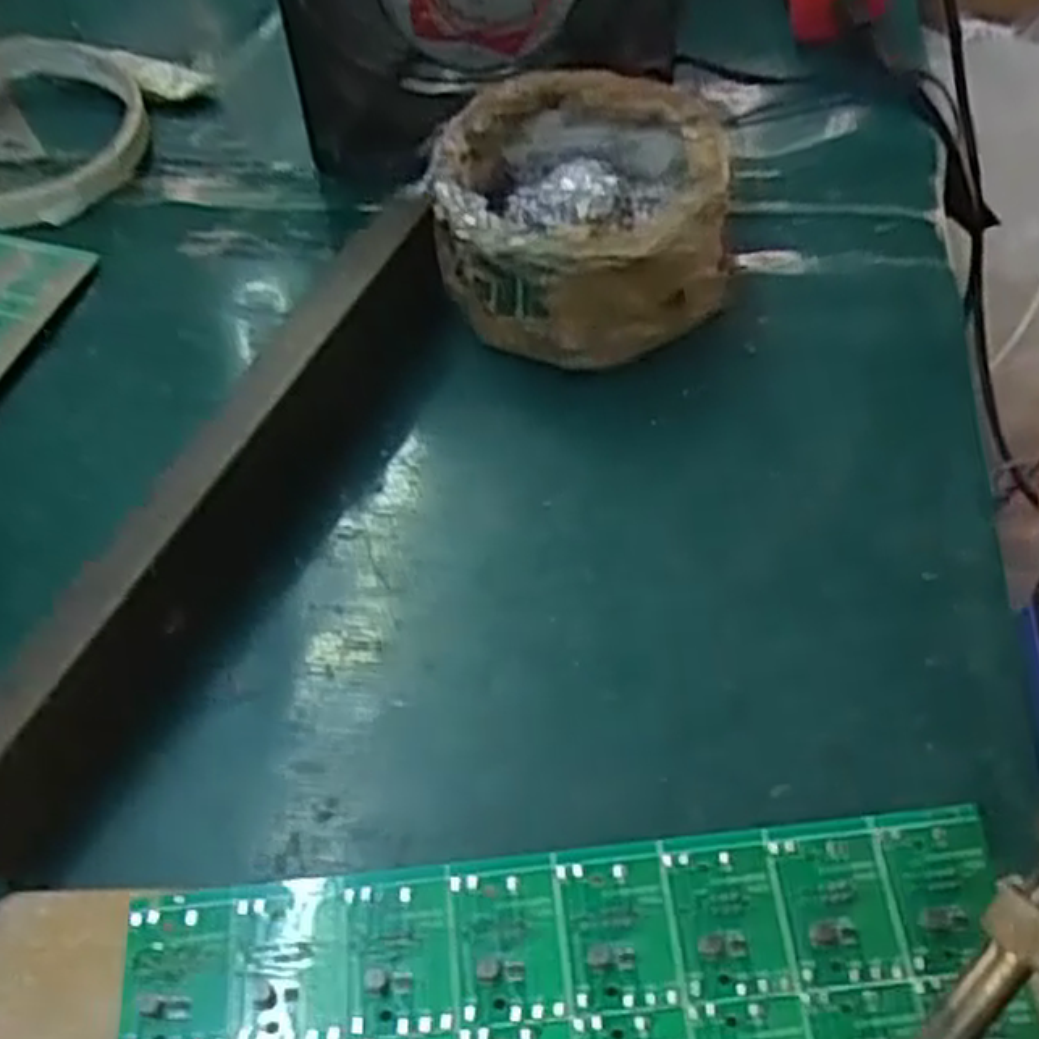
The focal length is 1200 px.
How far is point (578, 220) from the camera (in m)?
0.323
